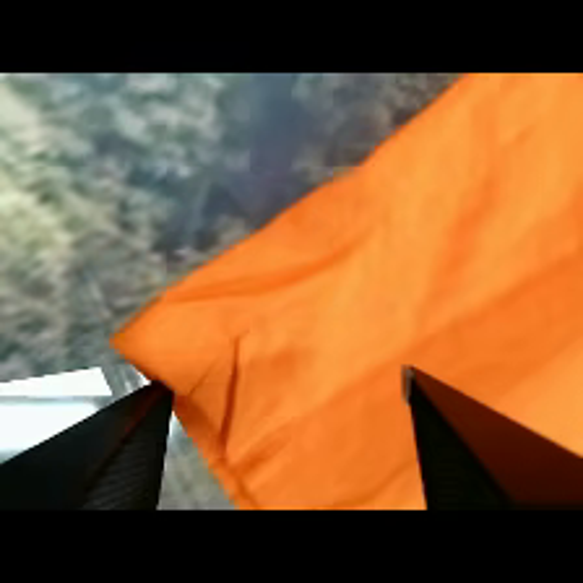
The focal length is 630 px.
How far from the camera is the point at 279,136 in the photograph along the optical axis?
0.459ft

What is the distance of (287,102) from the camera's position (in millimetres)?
136

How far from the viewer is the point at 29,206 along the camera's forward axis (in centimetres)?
12.3

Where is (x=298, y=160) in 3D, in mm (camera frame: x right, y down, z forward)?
(6, -33, 146)

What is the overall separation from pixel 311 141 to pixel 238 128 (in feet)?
0.063

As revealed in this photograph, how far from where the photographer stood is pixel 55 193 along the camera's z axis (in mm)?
124

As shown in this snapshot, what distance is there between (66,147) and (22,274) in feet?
0.093

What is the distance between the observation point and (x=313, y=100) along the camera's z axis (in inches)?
5.47

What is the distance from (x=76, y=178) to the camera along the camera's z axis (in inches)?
4.89

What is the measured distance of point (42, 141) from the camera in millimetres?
117

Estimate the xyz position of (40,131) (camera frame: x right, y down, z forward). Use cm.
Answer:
(-4.3, -3.2, 11.6)

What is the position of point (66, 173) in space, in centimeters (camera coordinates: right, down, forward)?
(-4.0, -2.5, 12.3)

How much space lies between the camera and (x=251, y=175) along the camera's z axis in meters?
0.142

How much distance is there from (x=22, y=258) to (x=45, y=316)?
0.59 inches

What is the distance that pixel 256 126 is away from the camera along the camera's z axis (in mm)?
136

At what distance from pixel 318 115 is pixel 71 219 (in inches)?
2.33
